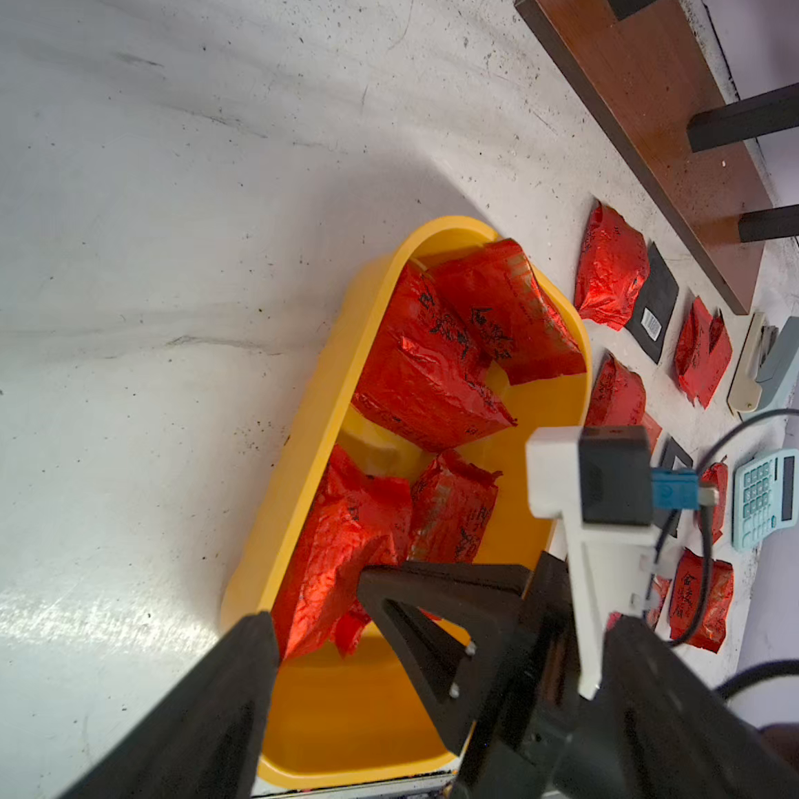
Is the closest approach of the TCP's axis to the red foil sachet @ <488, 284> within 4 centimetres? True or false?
True
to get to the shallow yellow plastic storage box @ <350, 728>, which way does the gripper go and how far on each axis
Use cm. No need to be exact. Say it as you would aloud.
Left: five centimetres, down: sixteen centimetres, forward: seven centimetres
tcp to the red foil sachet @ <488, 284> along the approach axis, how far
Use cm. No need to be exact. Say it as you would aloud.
Eighteen centimetres
